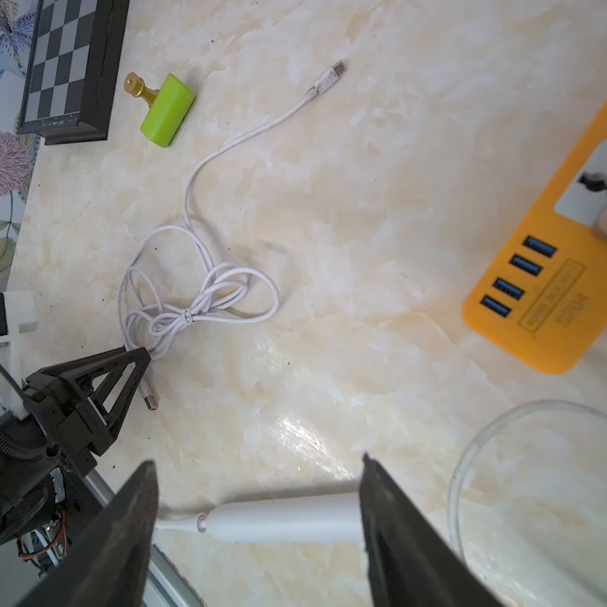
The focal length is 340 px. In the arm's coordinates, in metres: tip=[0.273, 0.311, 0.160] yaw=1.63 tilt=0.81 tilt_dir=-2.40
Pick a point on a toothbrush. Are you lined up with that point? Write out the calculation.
Toothbrush: pixel (283, 519)
Going straight down, the gripper lands at: (386, 404)
Gap right in the picture ≈ -0.067 m
Gap up in the picture ≈ -0.075 m
Picture right, in the arm's axes = (cos(yaw), sin(yaw)) = (cos(1.63), sin(1.63)) = (-0.059, 0.998)
Picture up, in the arm's axes = (-sin(yaw), cos(yaw)) = (-0.998, -0.059)
Move = gap right × picture right + gap up × picture up = -0.067 × (-0.059, 0.998) + (-0.075) × (-0.998, -0.059) = (0.079, -0.062) m
Target = tip + move = (0.273, 0.311) + (0.079, -0.062) = (0.352, 0.249) m
Length of the move = √(0.079² + (-0.062)²) = 0.100 m
Lined up (within 0.02 m)? 0.100 ≥ 0.02, so no
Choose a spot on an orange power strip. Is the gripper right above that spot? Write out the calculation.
Orange power strip: pixel (545, 294)
Going straight down, the gripper lands at: (386, 404)
Gap right in the picture ≈ 0.079 m
Gap up in the picture ≈ 0.057 m
Picture right, in the arm's axes = (cos(yaw), sin(yaw)) = (cos(1.63), sin(1.63)) = (-0.059, 0.998)
Picture up, in the arm's axes = (-sin(yaw), cos(yaw)) = (-0.998, -0.059)
Move = gap right × picture right + gap up × picture up = 0.079 × (-0.059, 0.998) + 0.057 × (-0.998, -0.059) = (-0.062, 0.075) m
Target = tip + move = (0.273, 0.311) + (-0.062, 0.075) = (0.211, 0.386) m
Length of the move = √((-0.062)² + 0.075²) = 0.097 m
Lined up (within 0.02 m)? 0.097 ≥ 0.02, so no
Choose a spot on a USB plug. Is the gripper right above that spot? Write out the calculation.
USB plug: pixel (151, 402)
Going straight down, the gripper lands at: (386, 404)
Gap right in the picture ≈ -0.218 m
Gap up in the picture ≈ -0.020 m
Picture right, in the arm's axes = (cos(yaw), sin(yaw)) = (cos(1.63), sin(1.63)) = (-0.059, 0.998)
Picture up, in the arm's axes = (-sin(yaw), cos(yaw)) = (-0.998, -0.059)
Move = gap right × picture right + gap up × picture up = -0.218 × (-0.059, 0.998) + (-0.020) × (-0.998, -0.059) = (0.033, -0.216) m
Target = tip + move = (0.273, 0.311) + (0.033, -0.216) = (0.306, 0.095) m
Length of the move = √(0.033² + (-0.216)²) = 0.219 m
Lined up (within 0.02 m)? 0.219 ≥ 0.02, so no
